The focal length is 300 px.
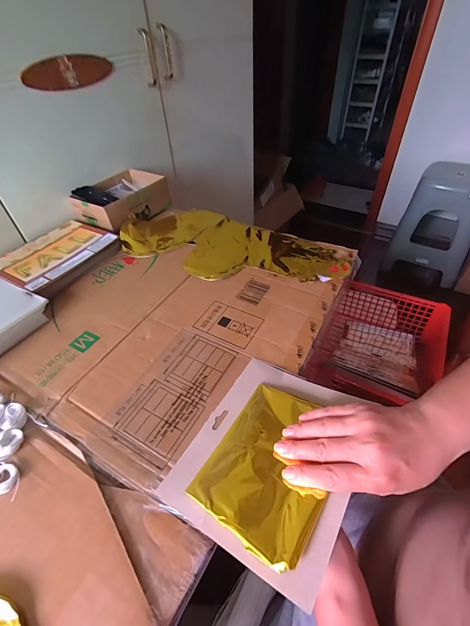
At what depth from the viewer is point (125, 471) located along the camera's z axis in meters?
0.32

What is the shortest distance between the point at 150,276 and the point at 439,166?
2.16 meters

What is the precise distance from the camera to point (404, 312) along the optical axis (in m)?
0.92

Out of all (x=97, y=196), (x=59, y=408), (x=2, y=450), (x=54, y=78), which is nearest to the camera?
(x=2, y=450)

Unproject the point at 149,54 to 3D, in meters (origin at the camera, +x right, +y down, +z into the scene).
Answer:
(-0.204, -0.617, 0.716)

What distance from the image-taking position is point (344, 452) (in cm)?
26.3

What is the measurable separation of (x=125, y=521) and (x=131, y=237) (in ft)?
1.69

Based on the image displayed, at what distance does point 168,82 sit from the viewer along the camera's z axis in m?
0.79

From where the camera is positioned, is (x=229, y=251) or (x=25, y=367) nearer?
(x=25, y=367)

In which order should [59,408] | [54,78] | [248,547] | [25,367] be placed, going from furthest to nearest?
[54,78] → [25,367] → [59,408] → [248,547]

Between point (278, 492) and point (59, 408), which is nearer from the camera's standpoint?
point (278, 492)

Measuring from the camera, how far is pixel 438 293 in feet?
6.00

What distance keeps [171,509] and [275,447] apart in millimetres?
116

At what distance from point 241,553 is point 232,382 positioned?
0.584 feet

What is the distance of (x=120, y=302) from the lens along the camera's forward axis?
50.4 cm

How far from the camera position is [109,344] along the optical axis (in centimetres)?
43.8

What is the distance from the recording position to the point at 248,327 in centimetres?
45.2

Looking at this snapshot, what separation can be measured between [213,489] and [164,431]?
0.298 ft

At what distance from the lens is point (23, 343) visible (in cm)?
45.5

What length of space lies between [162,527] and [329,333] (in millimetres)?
787

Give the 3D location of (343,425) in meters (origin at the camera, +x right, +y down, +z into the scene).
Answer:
(0.099, 0.104, 0.276)

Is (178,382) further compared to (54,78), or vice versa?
(54,78)

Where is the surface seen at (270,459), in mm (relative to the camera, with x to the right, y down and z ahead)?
(36, 147, 301)
